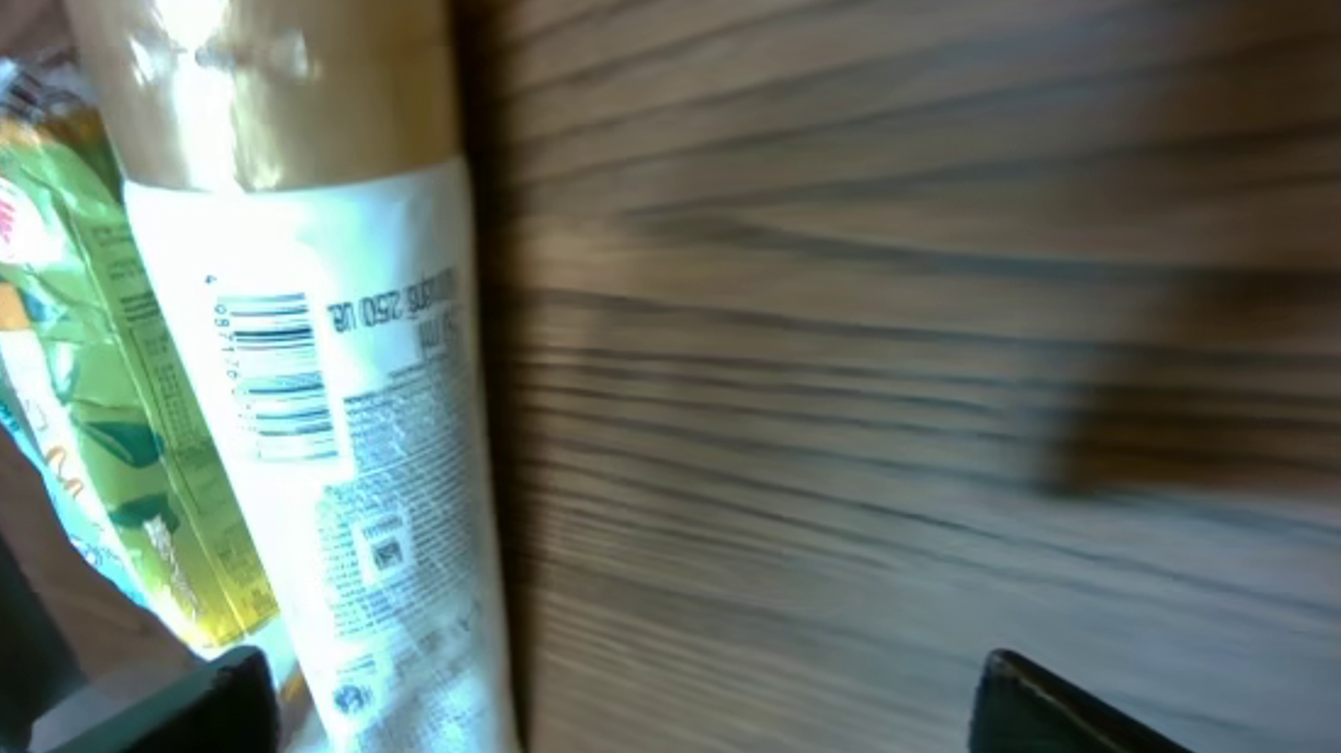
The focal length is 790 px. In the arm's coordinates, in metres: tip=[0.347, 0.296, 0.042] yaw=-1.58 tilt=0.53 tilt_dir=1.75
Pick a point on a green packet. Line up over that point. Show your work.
Green packet: pixel (1, 154)
Spot straight below the gripper: (765, 487)
Offset right in the picture ~ -0.119 m
Offset up in the picture ~ 0.049 m
Picture right, in the arm's axes = (cos(yaw), sin(yaw)) = (cos(-1.58), sin(-1.58)) = (-0.009, -1.000)
Picture up, in the arm's axes = (-sin(yaw), cos(yaw)) = (1.000, -0.009)
Move = offset right * picture right + offset up * picture up = -0.119 * (-0.009, -1.000) + 0.049 * (1.000, -0.009) = (0.050, 0.119) m
New position = tip + move = (0.347, 0.296) + (0.050, 0.119) = (0.397, 0.415) m
Length of the move = sqrt(0.050**2 + 0.119**2) = 0.129 m
Lined up before the move (within 0.02 m)? 0.129 >= 0.02, so no
